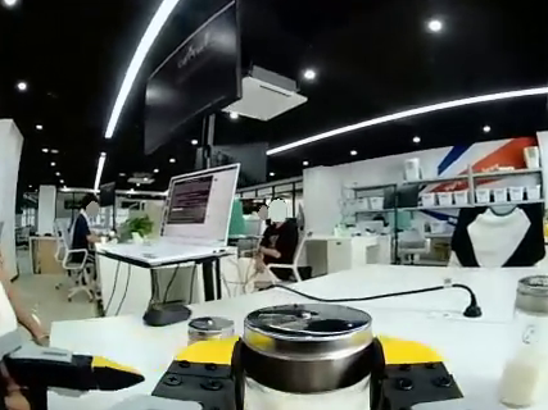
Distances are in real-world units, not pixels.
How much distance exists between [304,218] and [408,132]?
2879 mm

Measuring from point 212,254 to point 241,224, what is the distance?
1271mm

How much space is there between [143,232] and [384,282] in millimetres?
2828

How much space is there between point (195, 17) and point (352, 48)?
181.5 centimetres

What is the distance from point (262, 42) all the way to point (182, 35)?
939mm

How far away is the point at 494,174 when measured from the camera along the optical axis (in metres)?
3.545

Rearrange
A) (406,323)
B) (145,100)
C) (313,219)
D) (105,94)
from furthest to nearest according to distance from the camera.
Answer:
(313,219), (105,94), (145,100), (406,323)

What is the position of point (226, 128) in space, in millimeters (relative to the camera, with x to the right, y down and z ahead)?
(-869, -1364, 4684)

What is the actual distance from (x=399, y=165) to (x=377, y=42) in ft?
10.043

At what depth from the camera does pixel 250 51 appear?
9.603 ft

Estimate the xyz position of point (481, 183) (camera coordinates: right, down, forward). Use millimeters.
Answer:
(3669, -431, 3782)

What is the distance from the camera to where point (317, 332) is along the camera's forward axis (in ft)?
0.282

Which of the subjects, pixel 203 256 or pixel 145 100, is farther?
pixel 145 100

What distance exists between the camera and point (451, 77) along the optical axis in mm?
2834

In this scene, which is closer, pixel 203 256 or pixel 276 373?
pixel 276 373

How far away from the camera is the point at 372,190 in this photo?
5234 millimetres

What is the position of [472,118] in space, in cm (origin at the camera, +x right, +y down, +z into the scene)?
(349.1, -163.0, 371.2)

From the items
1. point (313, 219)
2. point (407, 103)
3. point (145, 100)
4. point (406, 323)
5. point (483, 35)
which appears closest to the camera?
point (406, 323)

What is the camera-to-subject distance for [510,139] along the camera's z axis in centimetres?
339.2

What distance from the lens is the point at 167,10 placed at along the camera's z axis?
5.123 ft

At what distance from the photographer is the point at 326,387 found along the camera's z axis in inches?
3.03

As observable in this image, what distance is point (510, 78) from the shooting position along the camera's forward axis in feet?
7.719

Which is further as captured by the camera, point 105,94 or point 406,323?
point 105,94
